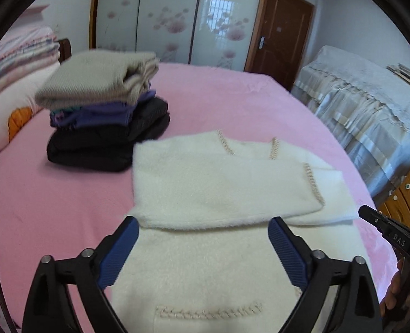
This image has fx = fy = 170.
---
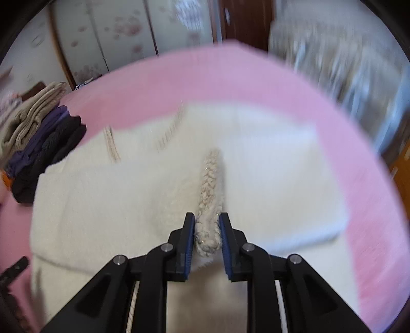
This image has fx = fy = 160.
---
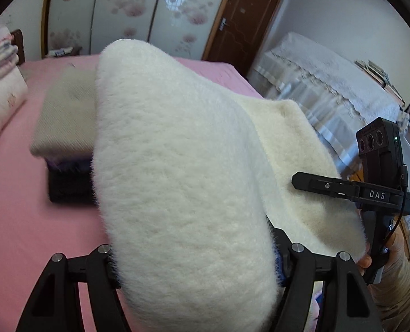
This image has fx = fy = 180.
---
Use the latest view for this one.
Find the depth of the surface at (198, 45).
72.1 in.
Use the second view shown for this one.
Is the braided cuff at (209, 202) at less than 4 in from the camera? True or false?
False.
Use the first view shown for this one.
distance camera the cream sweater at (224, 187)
Estimated at 12.2 in.
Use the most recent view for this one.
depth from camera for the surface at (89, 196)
Approximately 15.7 in.
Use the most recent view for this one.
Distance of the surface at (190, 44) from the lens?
Its depth is about 70.7 in.
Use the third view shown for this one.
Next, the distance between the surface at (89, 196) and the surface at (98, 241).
Looks like 4.9 in.
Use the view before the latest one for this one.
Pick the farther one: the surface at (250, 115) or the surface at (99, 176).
The surface at (250, 115), by depth.
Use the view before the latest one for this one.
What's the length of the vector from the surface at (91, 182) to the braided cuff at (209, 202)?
Just about 9.0 in.
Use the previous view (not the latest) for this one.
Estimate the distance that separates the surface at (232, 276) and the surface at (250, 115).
That's roughly 11.1 in.
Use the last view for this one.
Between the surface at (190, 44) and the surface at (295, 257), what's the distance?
roughly 91.6 in
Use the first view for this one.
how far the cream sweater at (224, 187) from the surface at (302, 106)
Best guess: 34.0 in.
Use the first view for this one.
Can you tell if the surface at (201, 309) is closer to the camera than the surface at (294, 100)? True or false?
True.
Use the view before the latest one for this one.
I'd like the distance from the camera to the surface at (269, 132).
I'd estimate 9.5 in.
